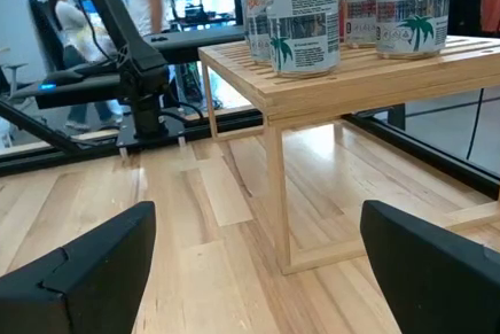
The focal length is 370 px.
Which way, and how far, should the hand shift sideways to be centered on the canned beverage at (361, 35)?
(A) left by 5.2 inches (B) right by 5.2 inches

(B) right by 5.2 inches

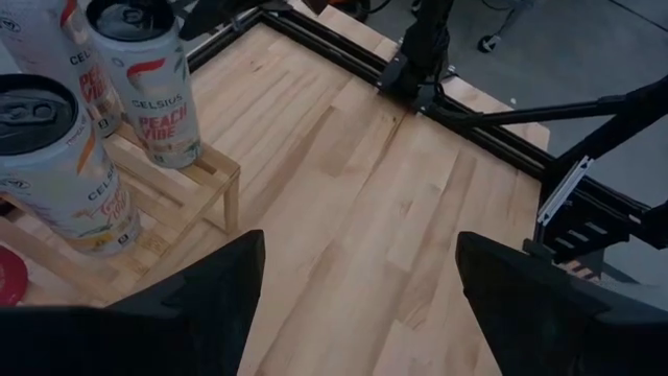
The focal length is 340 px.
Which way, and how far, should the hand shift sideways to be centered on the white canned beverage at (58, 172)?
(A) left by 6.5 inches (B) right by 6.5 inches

(A) left by 6.5 inches

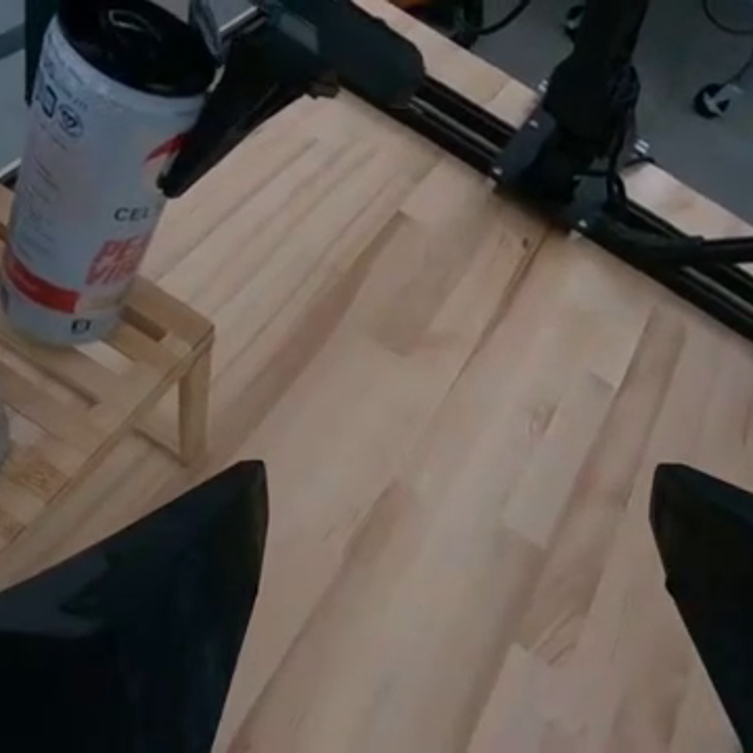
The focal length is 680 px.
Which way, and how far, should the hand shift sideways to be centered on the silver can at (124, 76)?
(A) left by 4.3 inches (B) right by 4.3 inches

(A) left by 4.3 inches

